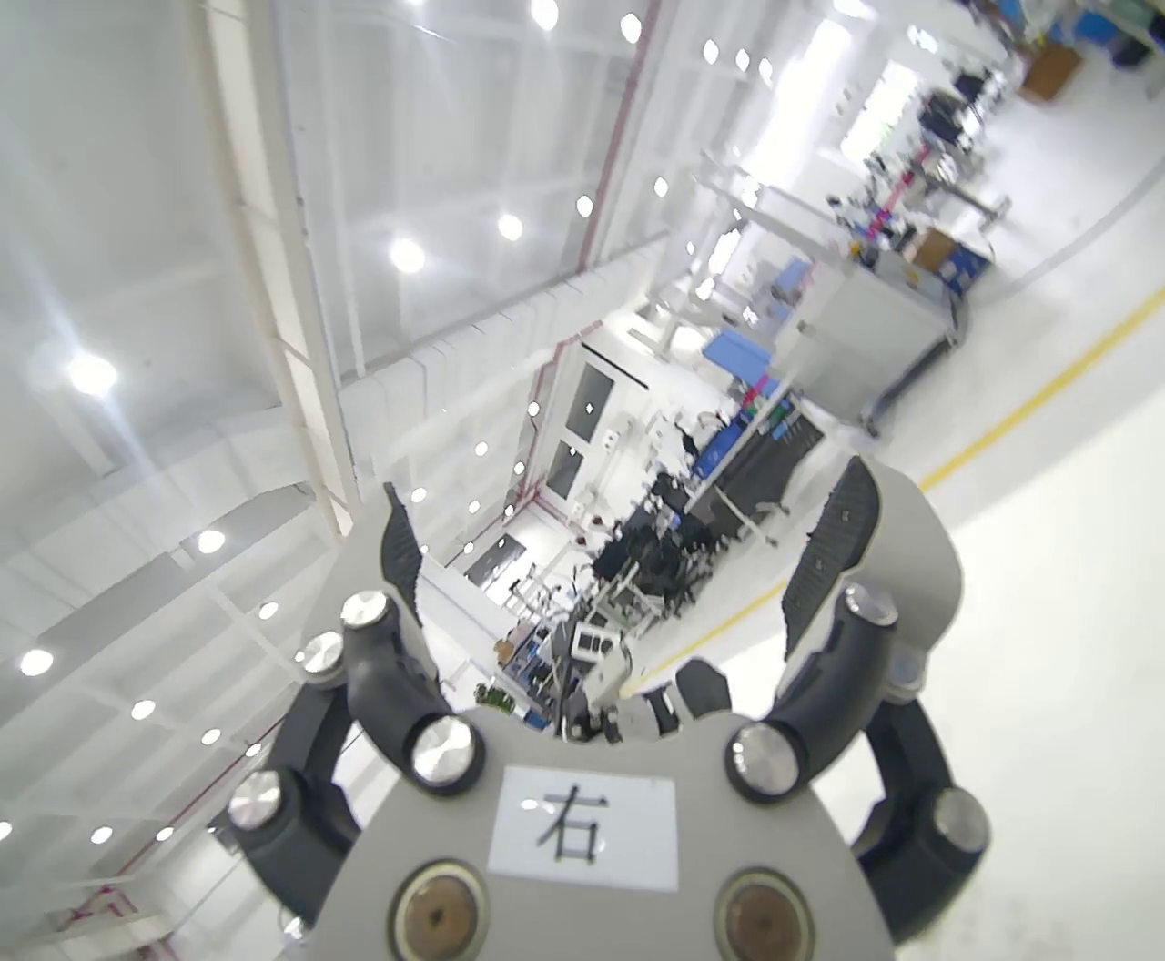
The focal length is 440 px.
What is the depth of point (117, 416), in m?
2.55
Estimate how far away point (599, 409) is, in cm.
697.7
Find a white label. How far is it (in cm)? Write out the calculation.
Pixel: (564, 825)
Edges: (496, 819), (677, 836)
Size in the image = √((677 − 496)² + (836 − 819)²) = 182 px
Real size ≈ 2.4 cm
Distance from the camera = focal length × real size / size in the image = 440 × 2.4 / 182 = 5.8 cm
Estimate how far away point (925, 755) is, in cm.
7.6
